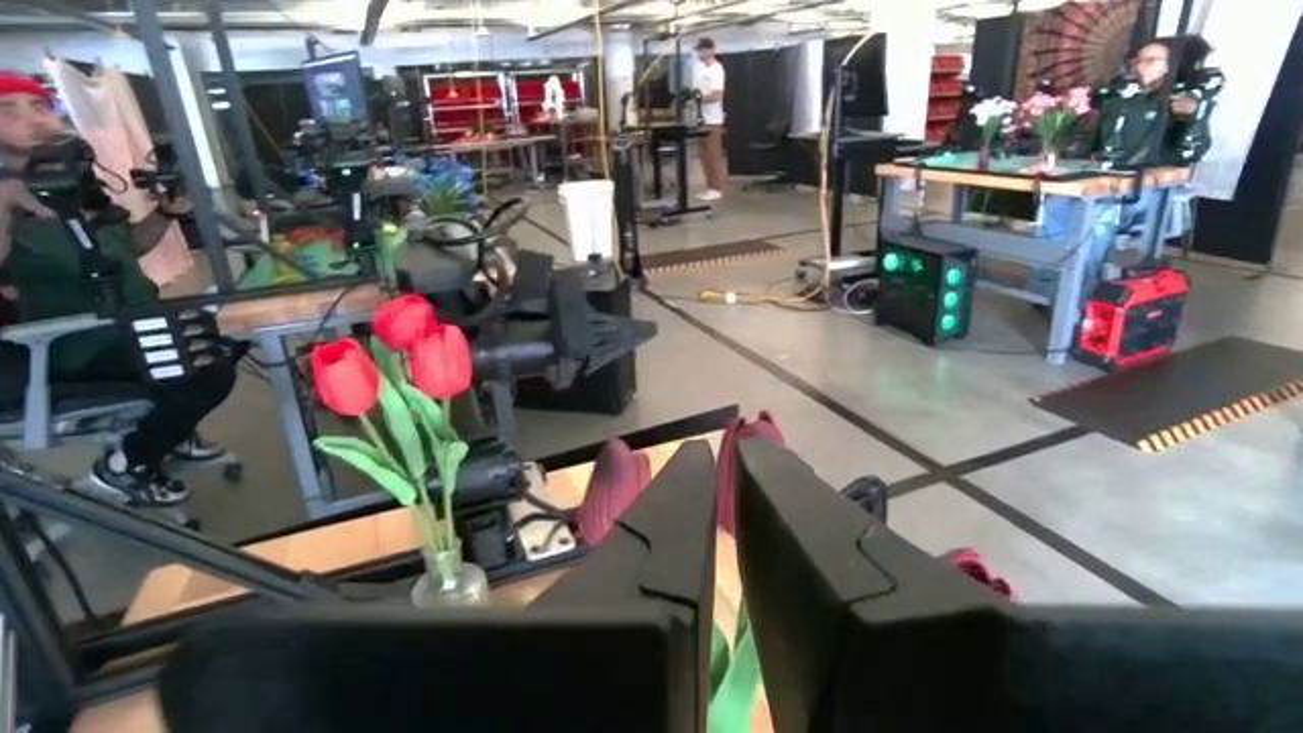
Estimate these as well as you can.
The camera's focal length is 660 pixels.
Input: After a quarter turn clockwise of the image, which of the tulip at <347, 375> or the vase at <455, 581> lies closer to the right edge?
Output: the tulip
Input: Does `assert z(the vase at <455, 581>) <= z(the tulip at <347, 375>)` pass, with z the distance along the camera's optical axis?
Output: no
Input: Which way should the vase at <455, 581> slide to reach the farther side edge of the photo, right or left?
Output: right
